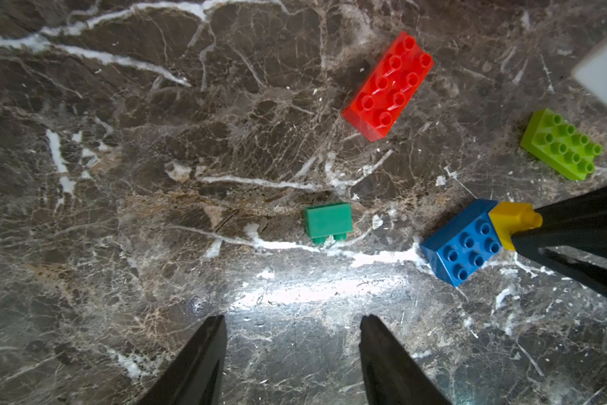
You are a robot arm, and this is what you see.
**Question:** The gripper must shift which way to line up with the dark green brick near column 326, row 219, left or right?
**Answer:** right

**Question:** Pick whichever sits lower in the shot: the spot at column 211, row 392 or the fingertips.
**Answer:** the spot at column 211, row 392

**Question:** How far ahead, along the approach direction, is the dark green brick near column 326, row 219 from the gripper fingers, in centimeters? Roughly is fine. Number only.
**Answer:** 8

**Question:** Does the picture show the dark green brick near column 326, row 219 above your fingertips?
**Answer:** yes

